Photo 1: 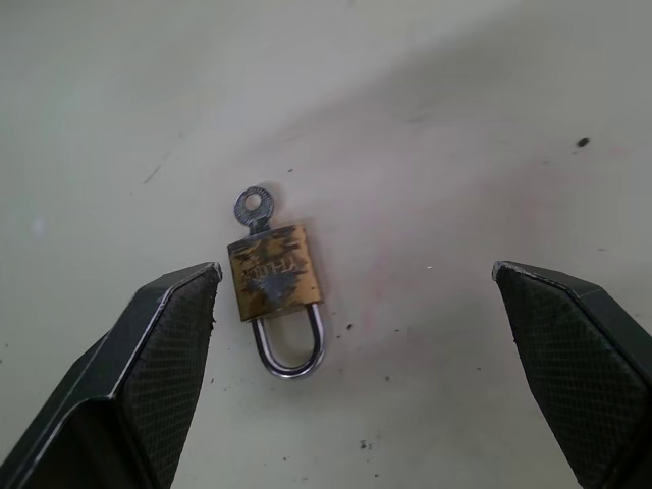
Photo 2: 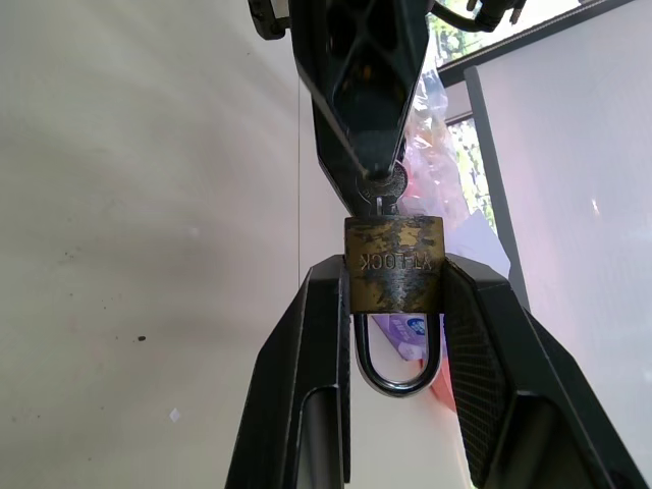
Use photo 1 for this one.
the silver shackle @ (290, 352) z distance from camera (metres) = 0.114
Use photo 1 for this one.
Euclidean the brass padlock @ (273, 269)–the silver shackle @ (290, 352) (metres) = 0.024
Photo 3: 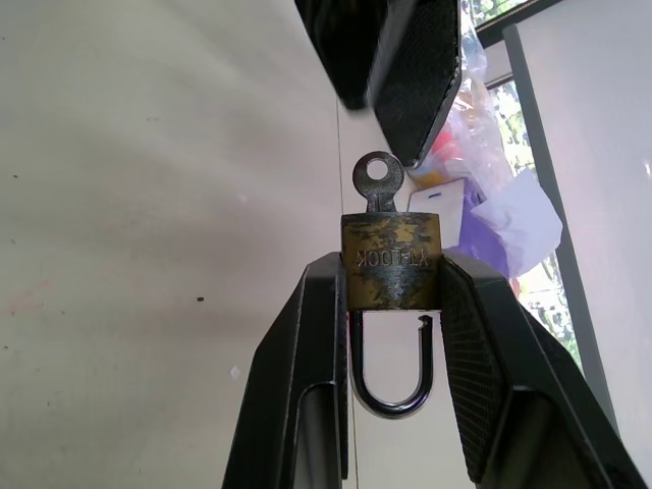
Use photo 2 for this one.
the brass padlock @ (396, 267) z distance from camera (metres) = 0.097
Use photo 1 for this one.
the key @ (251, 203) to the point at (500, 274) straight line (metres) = 0.075
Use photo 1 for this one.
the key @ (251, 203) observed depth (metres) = 0.128
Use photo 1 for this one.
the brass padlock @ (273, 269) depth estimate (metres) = 0.113
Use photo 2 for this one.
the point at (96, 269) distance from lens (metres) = 0.169
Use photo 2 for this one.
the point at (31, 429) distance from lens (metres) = 0.132
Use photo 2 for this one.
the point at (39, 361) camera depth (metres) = 0.139
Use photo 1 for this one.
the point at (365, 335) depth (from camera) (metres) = 0.112
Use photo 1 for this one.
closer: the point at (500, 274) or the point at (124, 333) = point at (124, 333)
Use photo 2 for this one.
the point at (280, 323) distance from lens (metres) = 0.072
